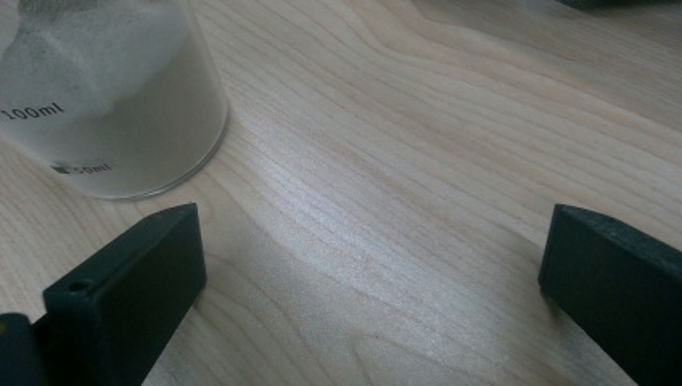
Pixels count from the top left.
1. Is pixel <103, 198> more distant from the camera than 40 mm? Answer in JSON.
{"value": true}
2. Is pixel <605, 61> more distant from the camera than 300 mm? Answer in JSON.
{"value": false}
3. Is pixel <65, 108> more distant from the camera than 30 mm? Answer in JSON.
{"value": true}
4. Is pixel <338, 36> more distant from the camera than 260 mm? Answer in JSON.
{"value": false}
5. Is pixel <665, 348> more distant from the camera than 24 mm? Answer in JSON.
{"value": true}
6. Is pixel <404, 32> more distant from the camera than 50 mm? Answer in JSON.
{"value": true}
